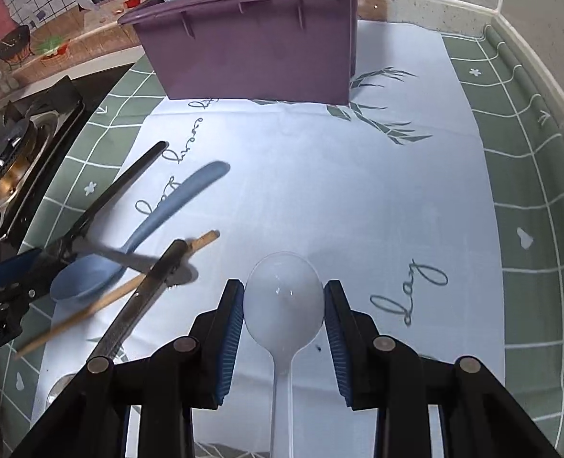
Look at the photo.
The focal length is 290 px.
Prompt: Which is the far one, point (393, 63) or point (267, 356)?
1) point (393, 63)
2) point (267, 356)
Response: 1

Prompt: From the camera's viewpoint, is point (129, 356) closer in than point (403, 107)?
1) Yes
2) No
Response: 1

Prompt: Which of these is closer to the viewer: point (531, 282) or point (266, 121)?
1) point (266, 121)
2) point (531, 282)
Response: 2

